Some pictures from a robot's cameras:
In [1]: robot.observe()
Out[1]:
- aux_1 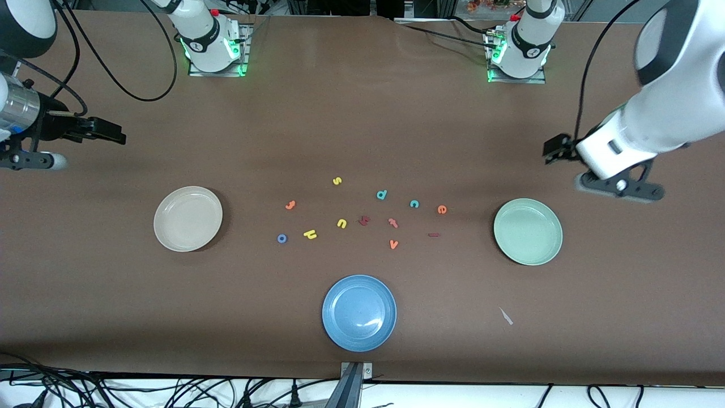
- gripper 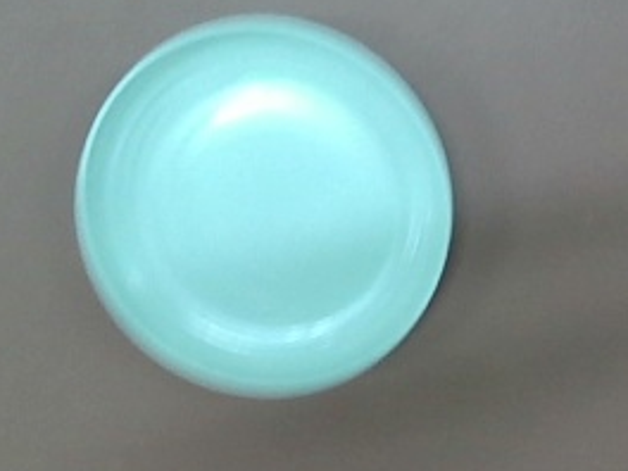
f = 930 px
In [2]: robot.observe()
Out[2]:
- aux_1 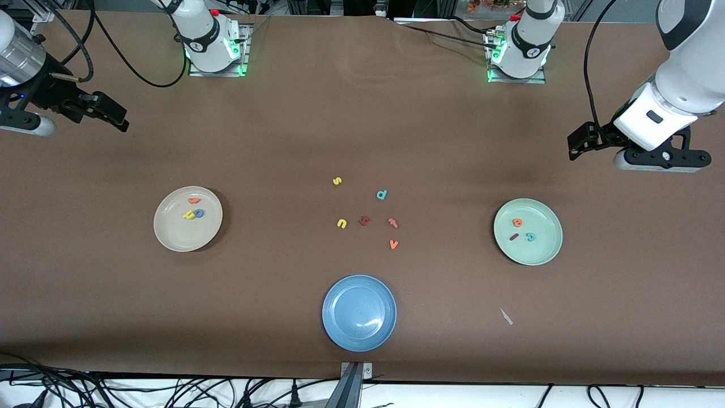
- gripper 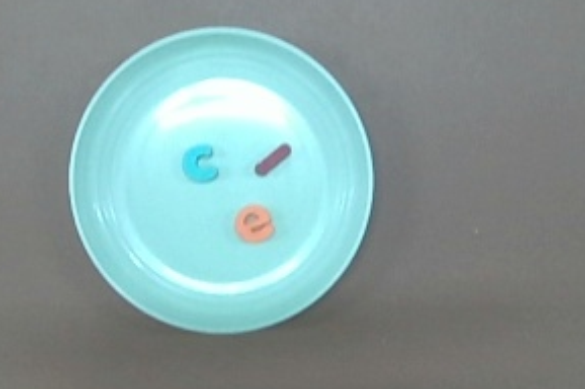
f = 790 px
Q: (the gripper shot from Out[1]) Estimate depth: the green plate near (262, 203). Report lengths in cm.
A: Approximately 50.4 cm
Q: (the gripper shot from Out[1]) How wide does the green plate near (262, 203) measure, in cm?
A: Approximately 19.8 cm
